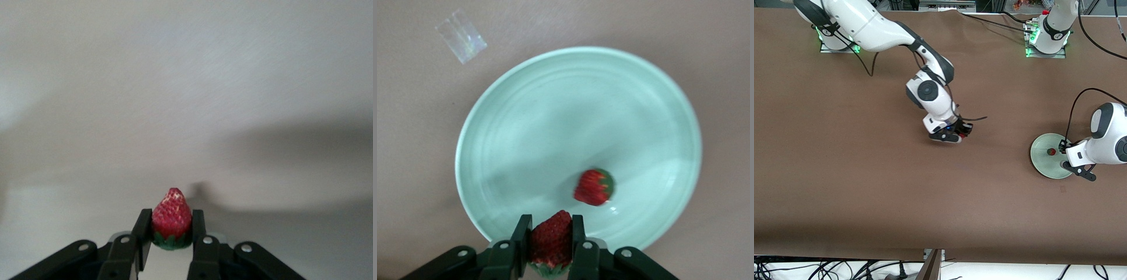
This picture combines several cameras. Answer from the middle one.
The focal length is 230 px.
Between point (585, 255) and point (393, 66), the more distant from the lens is point (393, 66).
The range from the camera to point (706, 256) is 263 mm.
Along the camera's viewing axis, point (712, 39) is 184 mm out.
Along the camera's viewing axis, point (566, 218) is 154 mm out.
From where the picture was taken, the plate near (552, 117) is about 187 mm away.
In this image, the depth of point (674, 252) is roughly 255 mm.
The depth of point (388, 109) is 175 mm.
